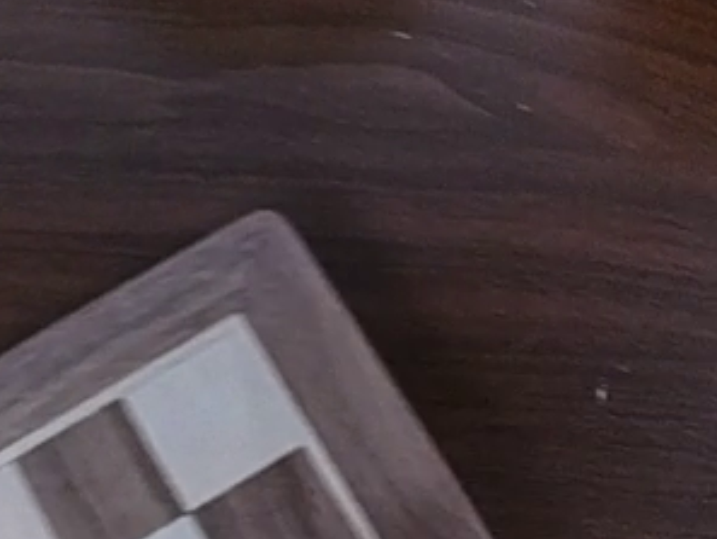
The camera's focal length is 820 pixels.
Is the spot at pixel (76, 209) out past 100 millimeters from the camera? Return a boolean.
True
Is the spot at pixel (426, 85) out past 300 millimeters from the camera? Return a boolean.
False
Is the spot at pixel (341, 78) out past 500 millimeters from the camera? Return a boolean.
False
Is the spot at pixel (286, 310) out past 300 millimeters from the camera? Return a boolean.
False
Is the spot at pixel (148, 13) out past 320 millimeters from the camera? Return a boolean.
False
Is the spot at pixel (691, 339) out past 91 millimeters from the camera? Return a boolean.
True
